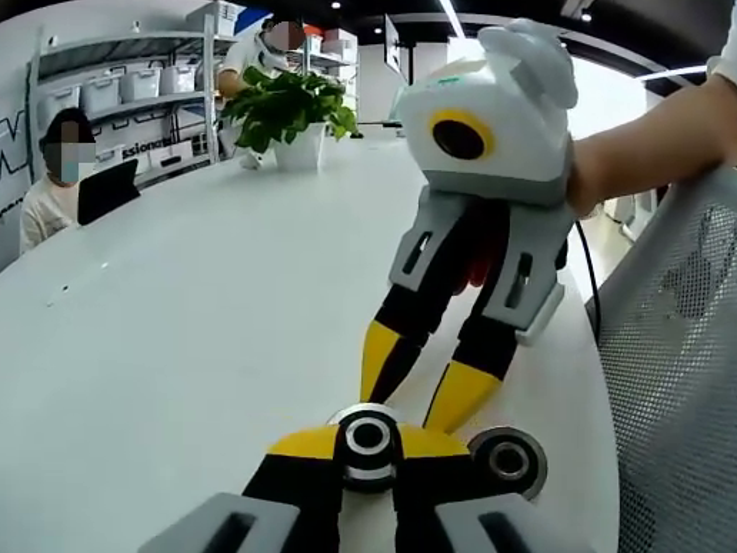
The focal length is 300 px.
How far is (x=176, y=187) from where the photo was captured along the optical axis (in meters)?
0.736

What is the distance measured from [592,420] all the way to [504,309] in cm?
10.6

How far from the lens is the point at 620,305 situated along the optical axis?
0.195m

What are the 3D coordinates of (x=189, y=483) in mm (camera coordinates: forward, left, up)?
(107, 93, -104)

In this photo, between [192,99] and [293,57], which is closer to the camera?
[192,99]

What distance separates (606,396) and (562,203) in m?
0.135

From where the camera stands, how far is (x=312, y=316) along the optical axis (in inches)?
9.03

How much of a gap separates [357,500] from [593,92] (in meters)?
6.472

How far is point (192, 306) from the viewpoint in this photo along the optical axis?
23.9cm

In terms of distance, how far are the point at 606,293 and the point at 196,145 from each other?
307.0cm

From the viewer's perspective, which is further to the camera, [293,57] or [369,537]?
[293,57]

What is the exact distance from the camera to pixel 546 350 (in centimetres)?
18.8

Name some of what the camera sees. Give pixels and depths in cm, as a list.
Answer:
- small metal wheel (366, 442): 12.2 cm

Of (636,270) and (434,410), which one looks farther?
(636,270)

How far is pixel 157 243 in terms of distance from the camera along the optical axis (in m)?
0.375

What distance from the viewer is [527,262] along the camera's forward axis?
0.411 ft

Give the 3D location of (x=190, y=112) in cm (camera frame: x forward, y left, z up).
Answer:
(221.4, 170.7, 158.5)

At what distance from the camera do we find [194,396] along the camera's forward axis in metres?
0.157
